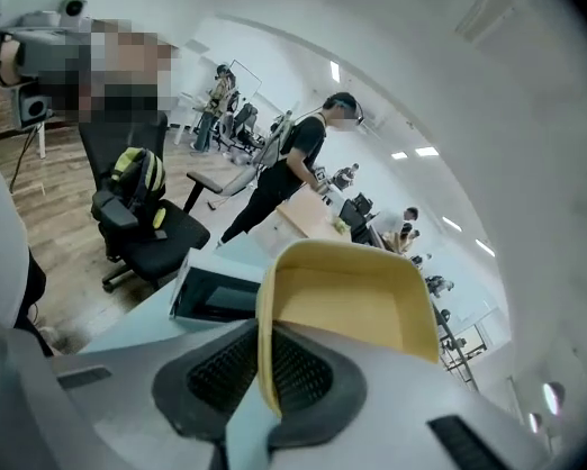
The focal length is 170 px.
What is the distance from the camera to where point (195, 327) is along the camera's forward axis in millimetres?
363

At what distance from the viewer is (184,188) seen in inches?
68.21

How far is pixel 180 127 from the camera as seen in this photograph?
2198 mm

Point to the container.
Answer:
[359, 306]

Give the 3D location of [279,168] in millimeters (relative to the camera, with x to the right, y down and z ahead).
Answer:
(-89, -457, 1108)

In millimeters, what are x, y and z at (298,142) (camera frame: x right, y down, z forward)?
(41, -555, 947)

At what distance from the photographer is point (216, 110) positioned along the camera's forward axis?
2.071 meters

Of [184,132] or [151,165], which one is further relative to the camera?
[184,132]

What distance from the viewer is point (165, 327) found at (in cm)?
31.2

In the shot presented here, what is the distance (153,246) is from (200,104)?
8.703 feet

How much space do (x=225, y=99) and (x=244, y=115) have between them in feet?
3.467

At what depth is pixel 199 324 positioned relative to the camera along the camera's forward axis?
14.84 inches

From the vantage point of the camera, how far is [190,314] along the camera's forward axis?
0.347m

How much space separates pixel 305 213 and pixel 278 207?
1.148 ft

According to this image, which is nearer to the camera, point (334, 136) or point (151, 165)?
point (151, 165)

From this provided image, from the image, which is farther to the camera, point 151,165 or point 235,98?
point 235,98

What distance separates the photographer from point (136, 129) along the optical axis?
0.576m

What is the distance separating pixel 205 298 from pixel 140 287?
3.238ft
